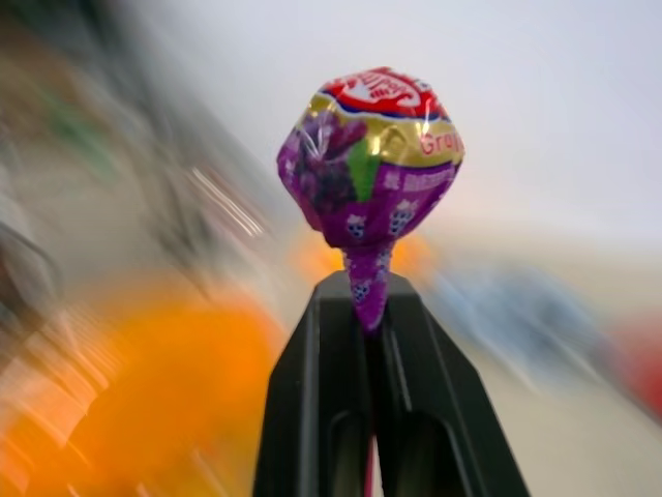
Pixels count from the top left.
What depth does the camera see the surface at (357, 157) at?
6.3 centimetres.
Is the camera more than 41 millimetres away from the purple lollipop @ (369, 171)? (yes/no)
Yes.
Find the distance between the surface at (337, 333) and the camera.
6.8 centimetres.
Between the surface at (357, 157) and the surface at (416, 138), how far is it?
1.0 centimetres.
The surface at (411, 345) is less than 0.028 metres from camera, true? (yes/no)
No.
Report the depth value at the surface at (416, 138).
6.5 centimetres.
